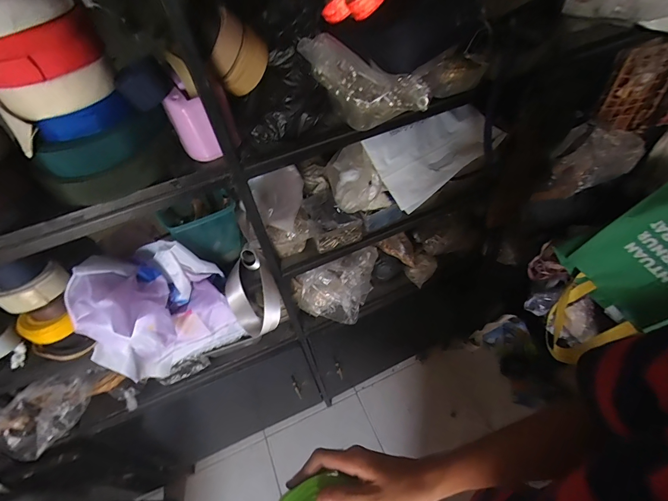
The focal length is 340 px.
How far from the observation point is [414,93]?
47.5 cm

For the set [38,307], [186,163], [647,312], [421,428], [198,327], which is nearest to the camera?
[186,163]

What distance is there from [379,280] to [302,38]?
25.54 inches

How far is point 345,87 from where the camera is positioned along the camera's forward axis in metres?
0.48

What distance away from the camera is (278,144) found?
49.2cm

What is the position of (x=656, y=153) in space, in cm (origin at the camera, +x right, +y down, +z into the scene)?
(91.4, -27.6, 97.4)

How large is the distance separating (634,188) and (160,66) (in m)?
1.32

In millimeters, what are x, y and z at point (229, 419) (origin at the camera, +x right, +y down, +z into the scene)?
(-420, 676, 1378)

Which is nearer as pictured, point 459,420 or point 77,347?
point 77,347

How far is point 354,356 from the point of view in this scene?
4.677ft

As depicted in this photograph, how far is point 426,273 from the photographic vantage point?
0.97 metres

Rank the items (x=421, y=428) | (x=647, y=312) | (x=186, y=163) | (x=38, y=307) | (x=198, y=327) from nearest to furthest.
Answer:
(x=186, y=163) < (x=38, y=307) < (x=198, y=327) < (x=647, y=312) < (x=421, y=428)

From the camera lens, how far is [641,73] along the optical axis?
0.74m

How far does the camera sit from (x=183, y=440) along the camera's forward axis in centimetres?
130.8

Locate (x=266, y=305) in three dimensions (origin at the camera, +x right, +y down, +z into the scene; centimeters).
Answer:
(-13.7, 11.1, 69.6)

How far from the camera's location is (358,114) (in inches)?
19.99

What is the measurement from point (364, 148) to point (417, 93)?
168 millimetres

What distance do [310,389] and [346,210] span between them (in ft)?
3.03

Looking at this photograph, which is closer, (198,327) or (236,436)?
(198,327)

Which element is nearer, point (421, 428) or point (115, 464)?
point (115, 464)

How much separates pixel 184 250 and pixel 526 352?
1.42 meters

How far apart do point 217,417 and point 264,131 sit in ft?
4.14

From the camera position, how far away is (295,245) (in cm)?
70.9
